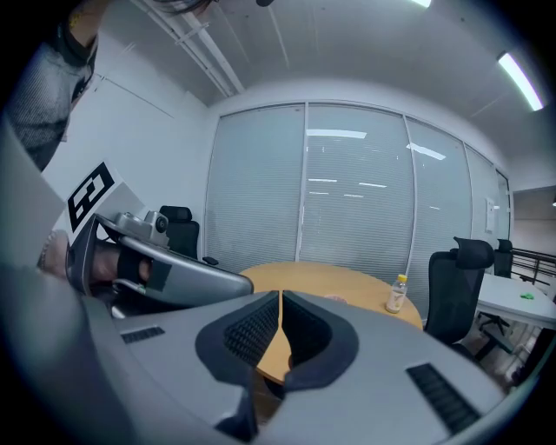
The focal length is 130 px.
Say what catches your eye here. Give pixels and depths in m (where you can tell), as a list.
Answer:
- table (330, 282): 0.729 m
- bottle (397, 295)

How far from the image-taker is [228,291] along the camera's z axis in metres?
0.085

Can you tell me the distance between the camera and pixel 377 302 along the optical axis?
495 millimetres

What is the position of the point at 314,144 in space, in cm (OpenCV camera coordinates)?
(32.6, -75.1, 108.0)

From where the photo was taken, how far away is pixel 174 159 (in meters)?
1.082

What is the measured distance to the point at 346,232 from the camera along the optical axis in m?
1.053

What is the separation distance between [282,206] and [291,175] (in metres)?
0.298

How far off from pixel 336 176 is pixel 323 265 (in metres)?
0.774

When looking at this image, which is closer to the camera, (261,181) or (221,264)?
(261,181)

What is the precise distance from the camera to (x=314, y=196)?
1.106 meters

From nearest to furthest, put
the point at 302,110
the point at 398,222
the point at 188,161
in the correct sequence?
the point at 398,222 < the point at 302,110 < the point at 188,161

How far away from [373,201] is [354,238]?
0.368 m

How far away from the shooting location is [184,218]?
120.2cm

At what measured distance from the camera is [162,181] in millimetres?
1011

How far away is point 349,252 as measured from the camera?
105.1cm

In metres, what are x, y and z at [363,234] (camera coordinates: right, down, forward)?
(0.731, 0.075, 1.015)

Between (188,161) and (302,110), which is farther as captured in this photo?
(188,161)

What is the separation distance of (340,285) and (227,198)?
4.121 feet
